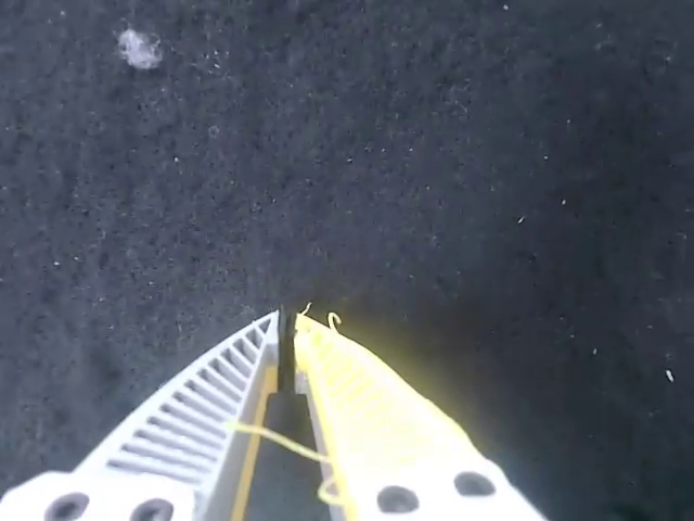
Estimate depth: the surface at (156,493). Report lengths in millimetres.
approx. 66 mm
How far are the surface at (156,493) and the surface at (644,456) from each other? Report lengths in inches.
approx. 5.0 in
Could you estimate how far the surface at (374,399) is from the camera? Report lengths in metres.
approx. 0.093 m
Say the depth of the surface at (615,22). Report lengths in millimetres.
approx. 140 mm
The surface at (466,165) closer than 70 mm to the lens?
no
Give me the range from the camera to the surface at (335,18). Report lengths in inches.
approx. 5.5 in
